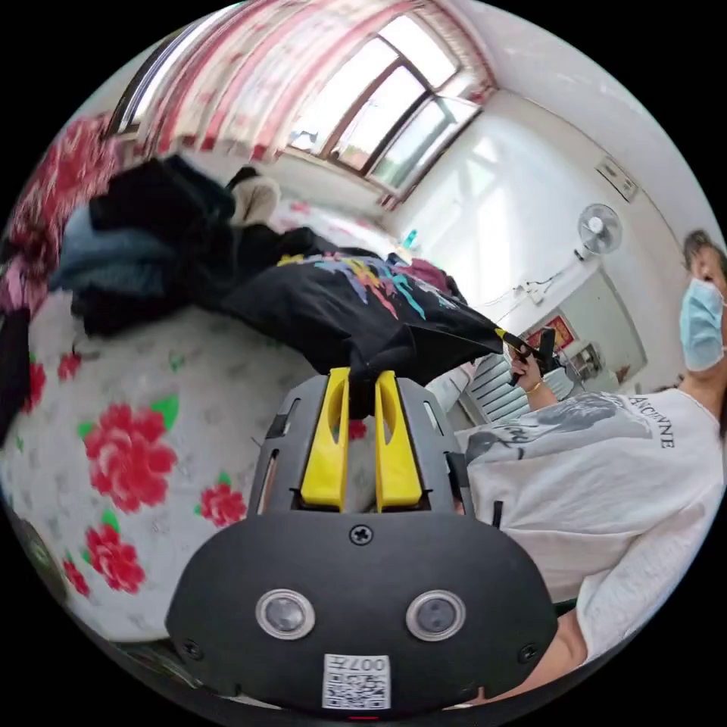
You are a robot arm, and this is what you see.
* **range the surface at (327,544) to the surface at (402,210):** 3.08 metres
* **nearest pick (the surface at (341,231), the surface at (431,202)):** the surface at (341,231)
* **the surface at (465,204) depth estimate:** 1.82 metres
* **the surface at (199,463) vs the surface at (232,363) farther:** the surface at (232,363)
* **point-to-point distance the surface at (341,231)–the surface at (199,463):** 1.83 metres
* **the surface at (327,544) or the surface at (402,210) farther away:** the surface at (402,210)
